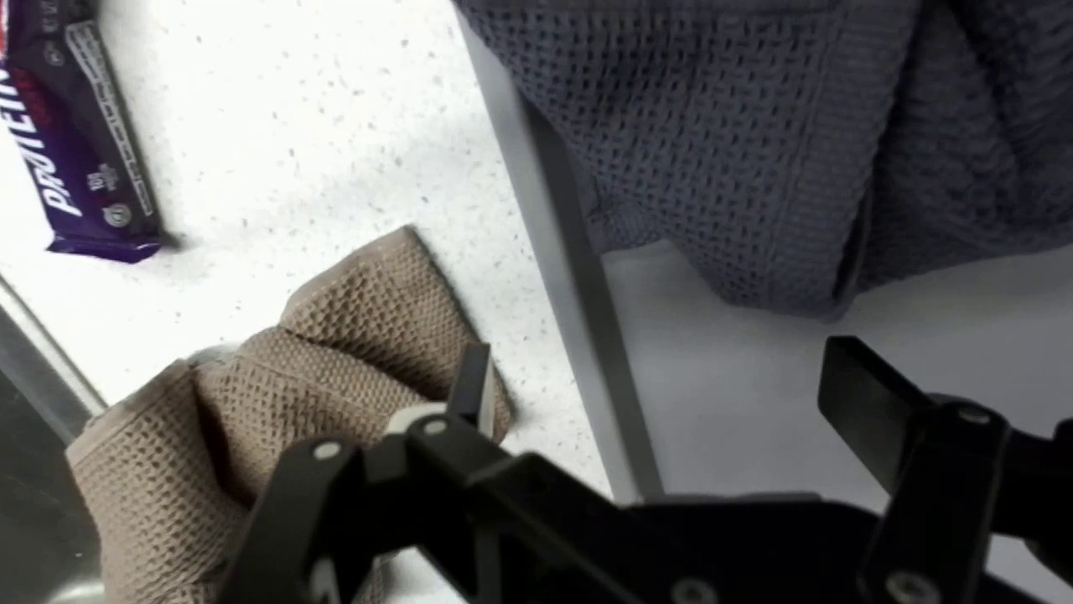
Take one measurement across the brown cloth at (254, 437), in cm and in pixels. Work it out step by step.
Real size ≈ 17.9 cm
Edge pixels: (102, 546), (453, 297)
Size in pixels = sqrt((453 - 102)^2 + (546 - 297)^2) = 430 px
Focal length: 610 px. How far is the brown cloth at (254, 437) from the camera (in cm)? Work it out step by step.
Distance = focal length * real size / size in pixels = 610 * 17.9 / 430 = 25.4 cm
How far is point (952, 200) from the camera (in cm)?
16.2
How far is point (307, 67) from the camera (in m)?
0.214
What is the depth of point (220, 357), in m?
0.287
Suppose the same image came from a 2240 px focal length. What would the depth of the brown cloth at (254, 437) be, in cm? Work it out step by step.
Distance = focal length * real size / size in pixels = 2240 * 17.9 / 430 = 93.2 cm
